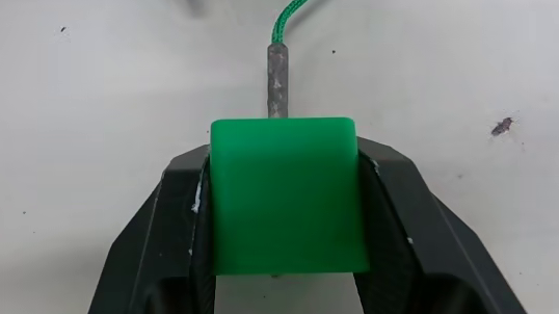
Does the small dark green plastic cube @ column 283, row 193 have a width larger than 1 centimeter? yep
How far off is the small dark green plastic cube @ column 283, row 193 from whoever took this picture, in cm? Seen from the camera, the small dark green plastic cube @ column 283, row 193 lies at a depth of 7.5 centimeters.
